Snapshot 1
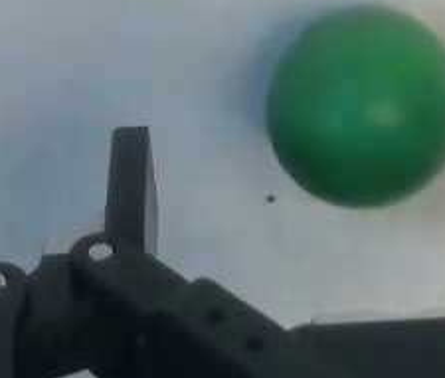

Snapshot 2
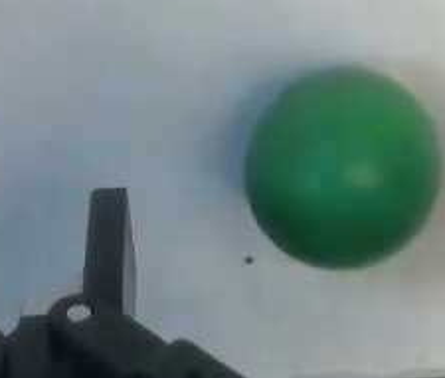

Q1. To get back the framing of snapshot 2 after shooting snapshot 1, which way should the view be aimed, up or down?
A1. up

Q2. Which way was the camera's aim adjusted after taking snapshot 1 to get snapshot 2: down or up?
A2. up

